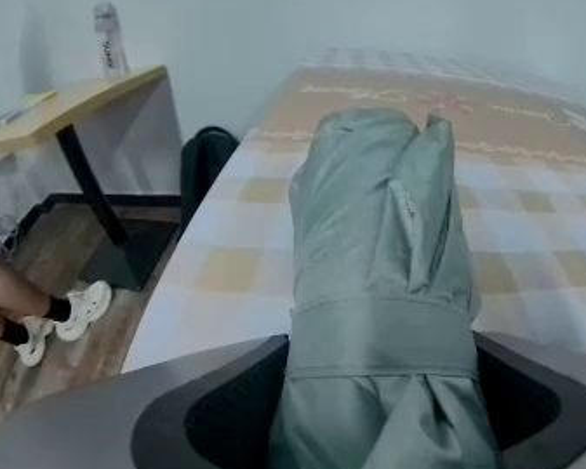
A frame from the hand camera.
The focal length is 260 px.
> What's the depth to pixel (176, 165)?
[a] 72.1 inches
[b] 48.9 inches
b
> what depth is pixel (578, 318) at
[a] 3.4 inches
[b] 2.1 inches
a
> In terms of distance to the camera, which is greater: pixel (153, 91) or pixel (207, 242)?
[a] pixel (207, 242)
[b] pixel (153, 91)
b
